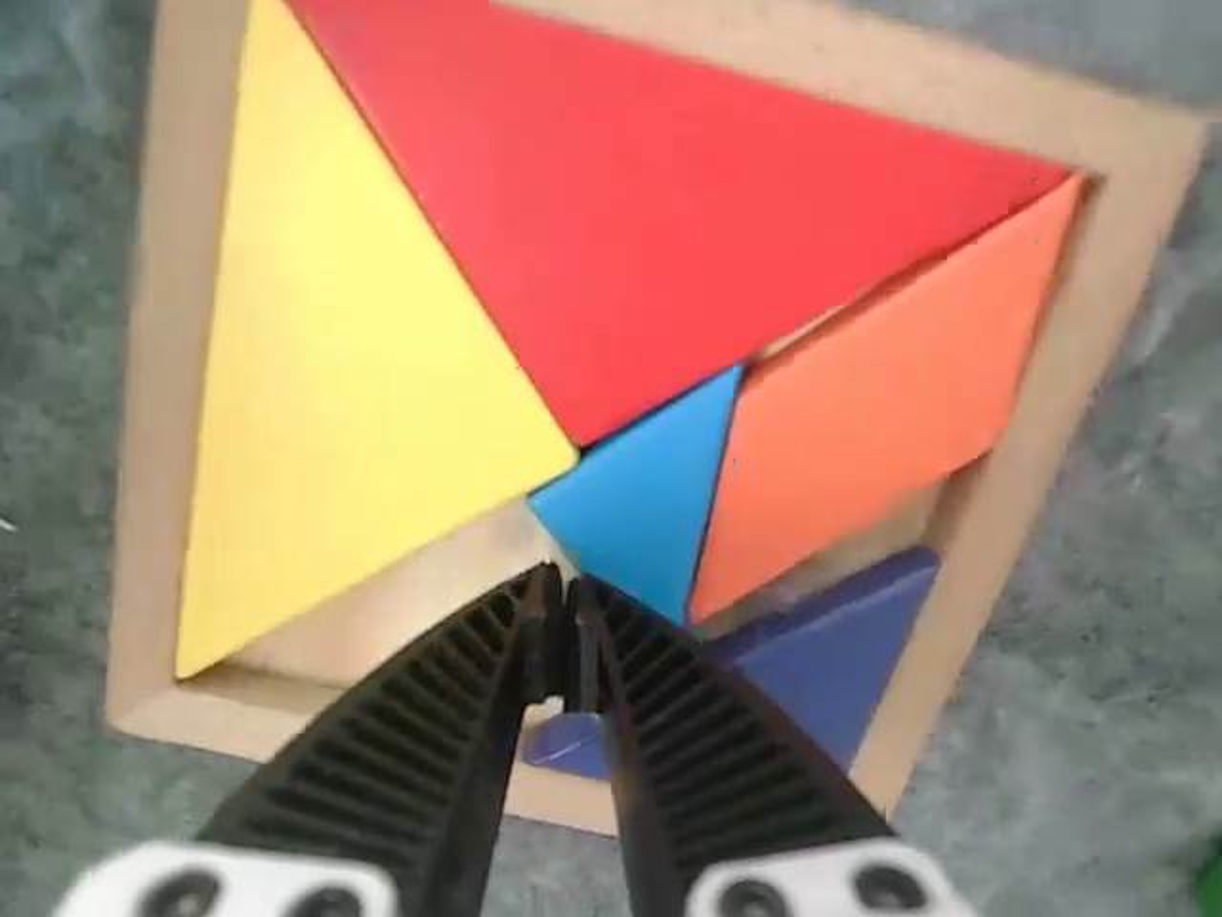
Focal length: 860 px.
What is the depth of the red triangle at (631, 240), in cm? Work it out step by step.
True size ~ 5.1 cm
Endpoints: (574, 440), (685, 56)
Size in the image = sqrt((685 - 574)**2 + (440 - 56)**2) = 400 px
Distance from the camera = focal length * true size / size in the image = 860 * 5.1 / 400 = 11.0 cm
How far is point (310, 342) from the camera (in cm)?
11.7
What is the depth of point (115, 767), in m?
0.151
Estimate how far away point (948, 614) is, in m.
0.130
